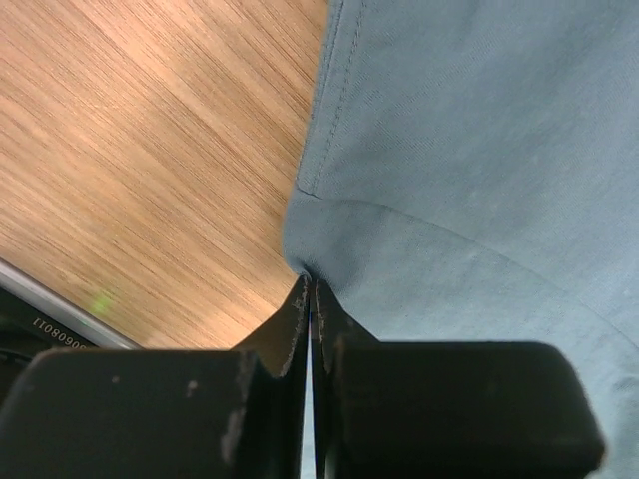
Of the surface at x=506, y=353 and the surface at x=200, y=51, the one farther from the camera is the surface at x=200, y=51.
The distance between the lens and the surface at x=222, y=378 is 3.5 centimeters.
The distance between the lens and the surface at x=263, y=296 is 15.9 centimeters.
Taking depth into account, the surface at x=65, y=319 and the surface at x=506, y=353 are 18.1 centimeters apart.
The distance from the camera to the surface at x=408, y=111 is 12.1 centimeters.
